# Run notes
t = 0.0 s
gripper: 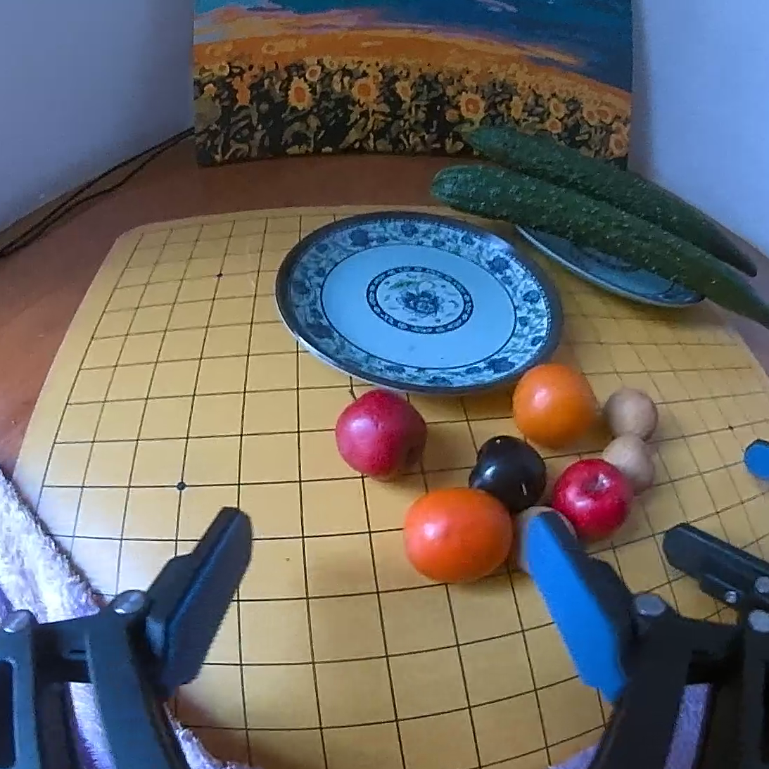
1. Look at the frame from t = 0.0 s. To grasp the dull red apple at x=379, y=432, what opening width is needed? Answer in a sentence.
The width of the dull red apple at x=379, y=432 is 3.0 centimetres.
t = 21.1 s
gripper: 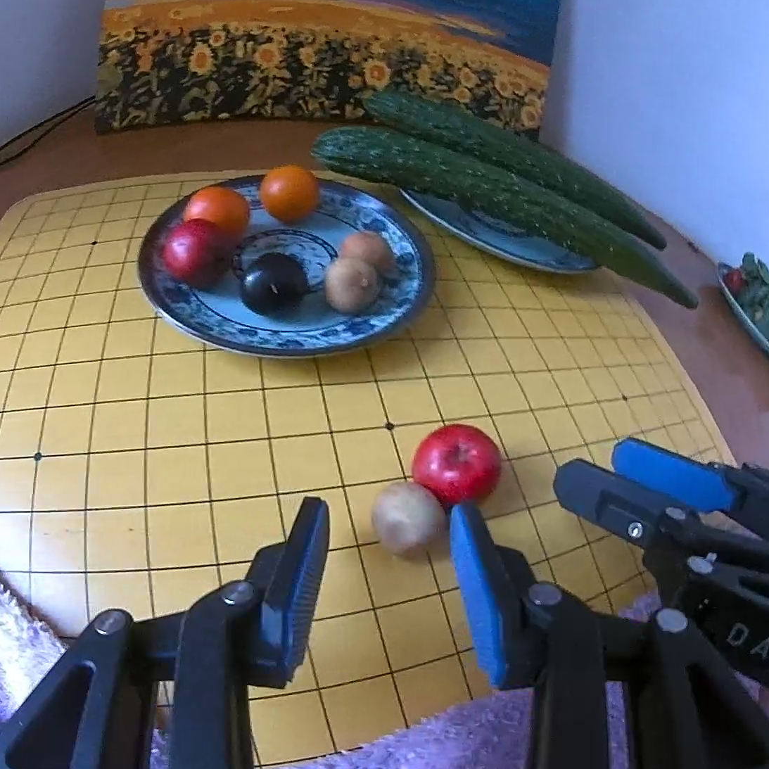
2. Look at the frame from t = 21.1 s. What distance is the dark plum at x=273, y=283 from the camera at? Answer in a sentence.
The distance from the camera to the dark plum at x=273, y=283 comes out to 16.9 centimetres.
